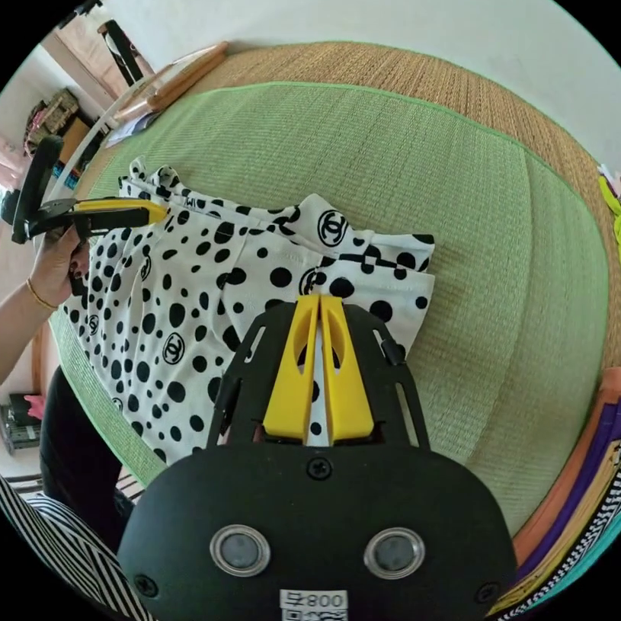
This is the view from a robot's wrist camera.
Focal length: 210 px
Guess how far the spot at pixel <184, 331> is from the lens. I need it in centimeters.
The camera is 21.9 cm from the spot at pixel <184, 331>.
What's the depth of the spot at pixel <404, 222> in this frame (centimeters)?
Around 19.9 cm.
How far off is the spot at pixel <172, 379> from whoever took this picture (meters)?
That's 0.215 m.
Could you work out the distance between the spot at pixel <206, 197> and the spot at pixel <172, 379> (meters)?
approx 0.236 m
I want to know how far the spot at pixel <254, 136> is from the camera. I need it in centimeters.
Its depth is about 25.9 cm.
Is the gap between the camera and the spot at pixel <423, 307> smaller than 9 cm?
no
